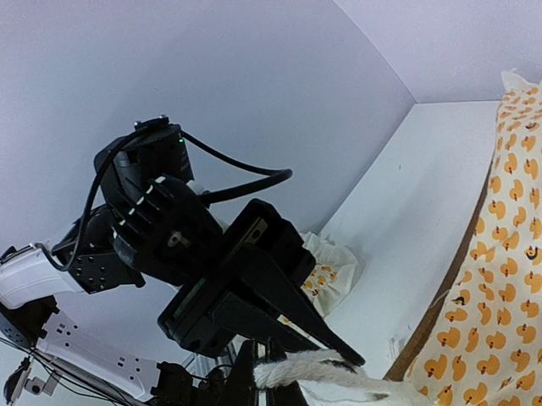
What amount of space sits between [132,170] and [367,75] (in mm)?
587

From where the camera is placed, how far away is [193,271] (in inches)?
6.00

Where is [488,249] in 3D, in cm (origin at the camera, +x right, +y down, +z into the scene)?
(18.6, 3.8, 19.1)

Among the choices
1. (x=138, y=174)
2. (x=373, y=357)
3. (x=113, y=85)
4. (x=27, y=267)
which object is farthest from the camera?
(x=113, y=85)

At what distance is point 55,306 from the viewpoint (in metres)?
0.34

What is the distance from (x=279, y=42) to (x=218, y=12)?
0.14 meters

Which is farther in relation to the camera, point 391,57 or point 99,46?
point 391,57

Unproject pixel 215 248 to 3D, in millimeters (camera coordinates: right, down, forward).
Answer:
(-28, 25, 161)

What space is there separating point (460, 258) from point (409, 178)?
1.022 ft

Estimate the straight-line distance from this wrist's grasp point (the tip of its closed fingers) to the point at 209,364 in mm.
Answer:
591

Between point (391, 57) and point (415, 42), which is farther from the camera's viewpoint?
point (391, 57)

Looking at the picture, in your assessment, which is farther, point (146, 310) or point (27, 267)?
point (146, 310)

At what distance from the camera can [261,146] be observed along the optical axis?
1.844 feet

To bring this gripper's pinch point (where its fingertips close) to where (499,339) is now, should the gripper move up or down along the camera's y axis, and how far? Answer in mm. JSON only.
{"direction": "down", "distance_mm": 50}

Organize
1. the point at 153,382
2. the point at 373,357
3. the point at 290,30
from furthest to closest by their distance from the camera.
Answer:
the point at 290,30 > the point at 153,382 > the point at 373,357

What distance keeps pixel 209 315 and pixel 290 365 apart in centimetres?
8.4

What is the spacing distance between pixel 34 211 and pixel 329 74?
2.213ft

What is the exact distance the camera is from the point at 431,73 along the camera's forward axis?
51.9 centimetres

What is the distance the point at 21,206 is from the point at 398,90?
88.4cm

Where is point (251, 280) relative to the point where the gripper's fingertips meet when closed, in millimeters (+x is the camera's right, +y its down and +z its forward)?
(-6, -12, 55)

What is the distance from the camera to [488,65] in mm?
378

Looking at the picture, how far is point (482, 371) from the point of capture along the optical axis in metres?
0.14

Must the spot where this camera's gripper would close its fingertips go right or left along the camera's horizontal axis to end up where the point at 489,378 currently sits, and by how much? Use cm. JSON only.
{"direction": "right", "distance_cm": 16.0}

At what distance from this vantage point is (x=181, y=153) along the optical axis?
0.657 feet

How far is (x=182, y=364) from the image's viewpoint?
0.62 m

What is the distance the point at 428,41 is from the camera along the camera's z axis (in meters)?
0.45

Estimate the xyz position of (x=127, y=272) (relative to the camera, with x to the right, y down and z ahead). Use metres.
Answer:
(-0.116, 0.058, 0.222)
